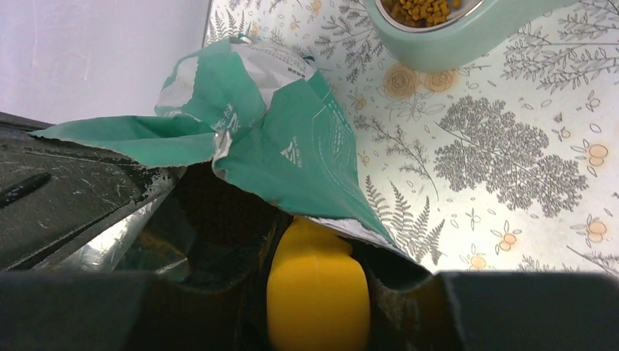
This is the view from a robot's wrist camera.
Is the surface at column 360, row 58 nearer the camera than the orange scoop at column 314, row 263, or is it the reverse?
orange scoop at column 314, row 263
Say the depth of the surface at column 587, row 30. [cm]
24.2
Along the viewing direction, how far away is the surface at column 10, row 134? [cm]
8.7
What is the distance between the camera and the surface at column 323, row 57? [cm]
39.7
